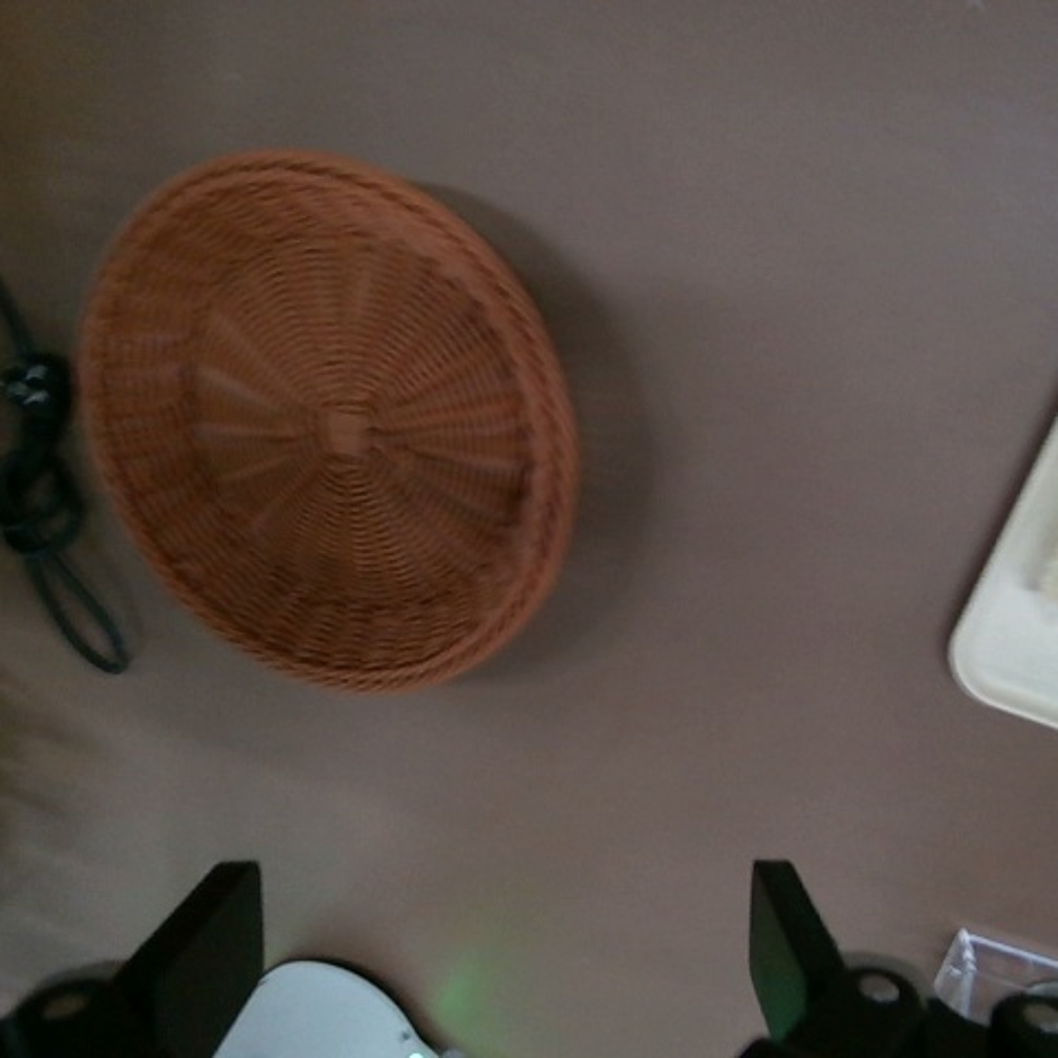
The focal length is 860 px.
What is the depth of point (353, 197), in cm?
40.9
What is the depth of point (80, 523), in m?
0.572
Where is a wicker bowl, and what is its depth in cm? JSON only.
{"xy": [331, 413], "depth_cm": 48.7}
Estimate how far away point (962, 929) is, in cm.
52.1
